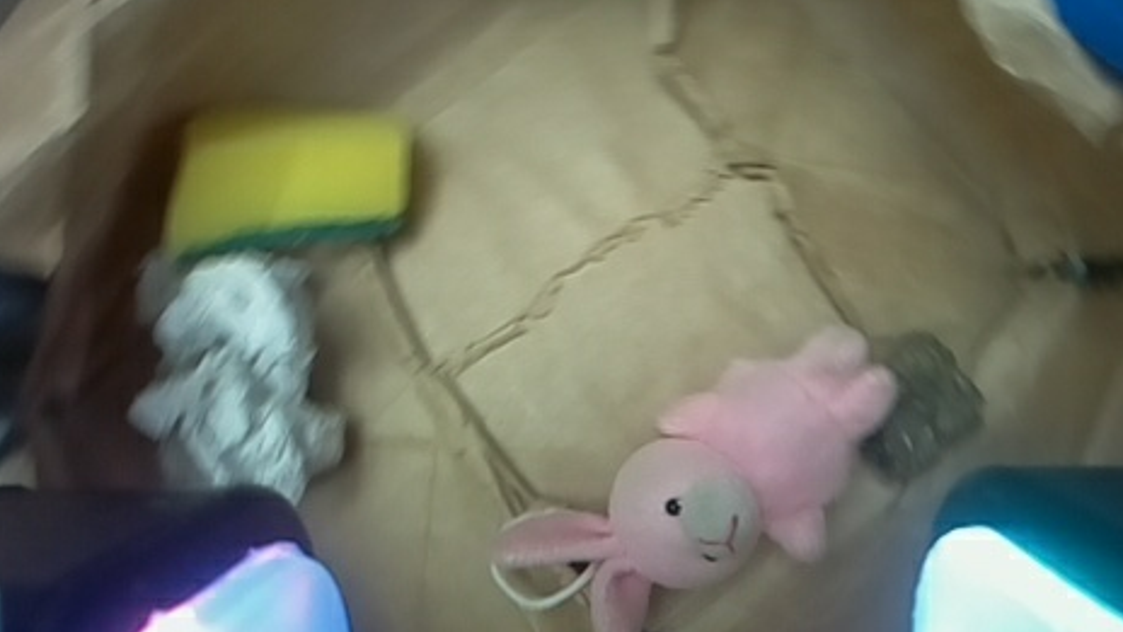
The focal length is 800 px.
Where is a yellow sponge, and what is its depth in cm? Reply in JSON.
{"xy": [291, 177], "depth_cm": 19.2}
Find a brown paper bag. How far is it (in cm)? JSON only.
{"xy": [85, 30], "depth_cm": 13.4}
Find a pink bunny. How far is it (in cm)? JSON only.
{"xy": [724, 497], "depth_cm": 18.3}
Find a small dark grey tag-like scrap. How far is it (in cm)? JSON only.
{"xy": [925, 405], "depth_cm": 19.9}
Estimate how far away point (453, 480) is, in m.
0.216
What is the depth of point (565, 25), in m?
0.236
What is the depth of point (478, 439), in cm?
21.4
